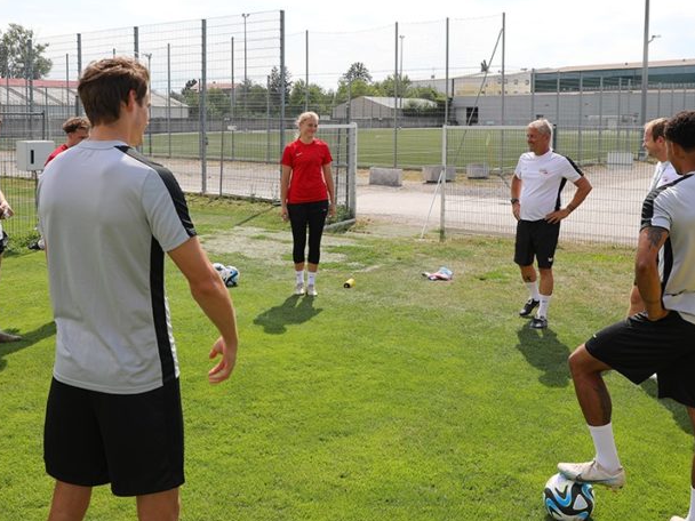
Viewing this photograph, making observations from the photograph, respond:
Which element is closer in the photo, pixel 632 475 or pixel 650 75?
pixel 632 475

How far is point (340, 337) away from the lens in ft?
23.8

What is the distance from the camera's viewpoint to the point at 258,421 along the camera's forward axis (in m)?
5.15

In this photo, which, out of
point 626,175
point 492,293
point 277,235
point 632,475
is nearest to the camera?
point 632,475

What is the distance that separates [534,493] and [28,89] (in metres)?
25.8

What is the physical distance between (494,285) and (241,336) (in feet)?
12.1

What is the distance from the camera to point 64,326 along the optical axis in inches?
103

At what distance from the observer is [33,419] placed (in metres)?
5.11

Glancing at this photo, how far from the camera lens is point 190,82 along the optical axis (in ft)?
63.9

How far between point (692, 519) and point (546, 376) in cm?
253

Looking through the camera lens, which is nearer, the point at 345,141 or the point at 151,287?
the point at 151,287

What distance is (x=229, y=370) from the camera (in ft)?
8.97

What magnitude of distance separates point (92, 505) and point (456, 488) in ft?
6.31

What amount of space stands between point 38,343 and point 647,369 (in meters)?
5.26

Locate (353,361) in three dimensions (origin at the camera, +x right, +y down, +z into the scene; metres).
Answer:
(0.05, 0.84, 6.51)

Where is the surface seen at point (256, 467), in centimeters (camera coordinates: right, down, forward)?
(-52, 119, 445)

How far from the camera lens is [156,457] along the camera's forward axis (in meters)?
2.55

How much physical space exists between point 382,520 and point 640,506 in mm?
1368

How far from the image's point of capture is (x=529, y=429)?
510 cm

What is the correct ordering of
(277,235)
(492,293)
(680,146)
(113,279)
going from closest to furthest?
(113,279)
(680,146)
(492,293)
(277,235)

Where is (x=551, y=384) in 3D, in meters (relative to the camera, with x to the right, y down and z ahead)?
(1.56, 0.95, 6.02)

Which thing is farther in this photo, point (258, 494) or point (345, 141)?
point (345, 141)

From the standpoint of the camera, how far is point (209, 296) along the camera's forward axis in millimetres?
2547
